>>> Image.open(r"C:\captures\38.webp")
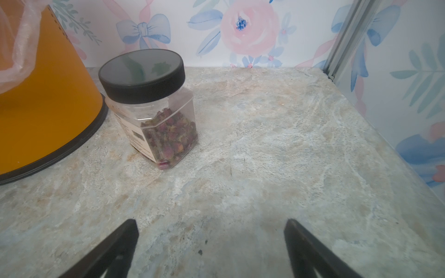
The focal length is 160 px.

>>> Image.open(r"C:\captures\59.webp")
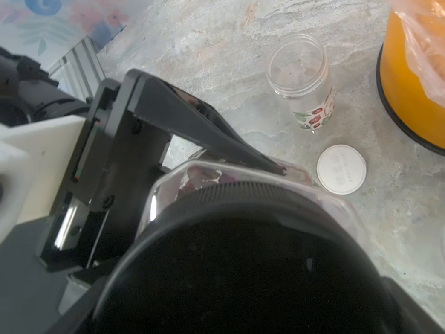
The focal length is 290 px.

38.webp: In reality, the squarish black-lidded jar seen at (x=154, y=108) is 9 centimetres wide.
